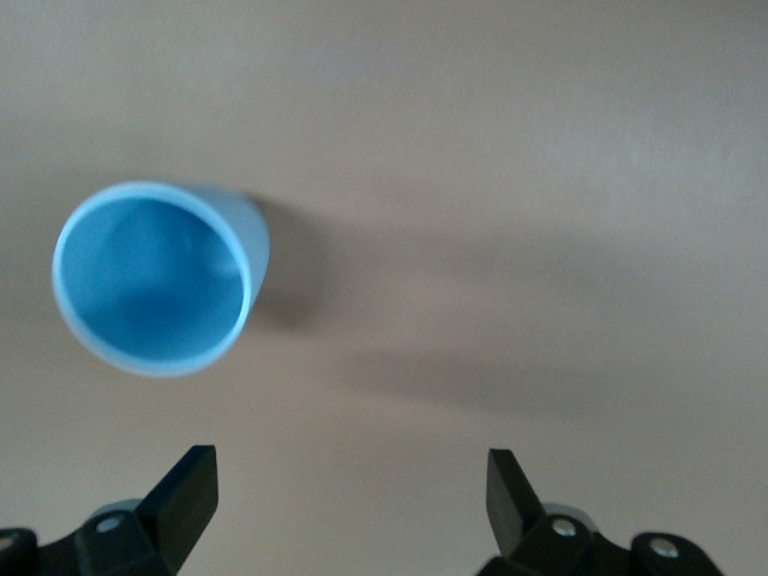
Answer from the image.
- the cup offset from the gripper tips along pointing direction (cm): 10.5
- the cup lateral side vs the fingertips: left
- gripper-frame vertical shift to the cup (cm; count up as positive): 5.9
